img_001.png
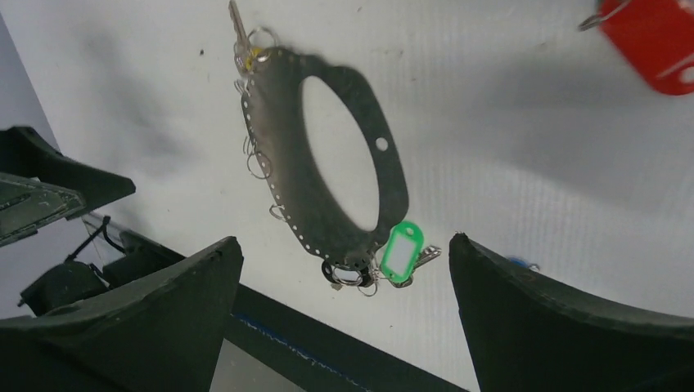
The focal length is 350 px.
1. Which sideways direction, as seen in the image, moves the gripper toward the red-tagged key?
Right.
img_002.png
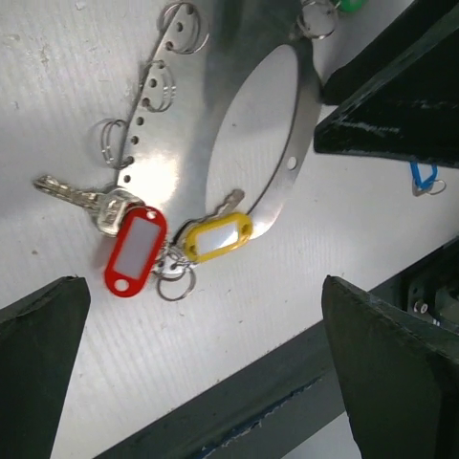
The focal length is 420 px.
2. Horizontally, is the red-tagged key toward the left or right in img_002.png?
Left.
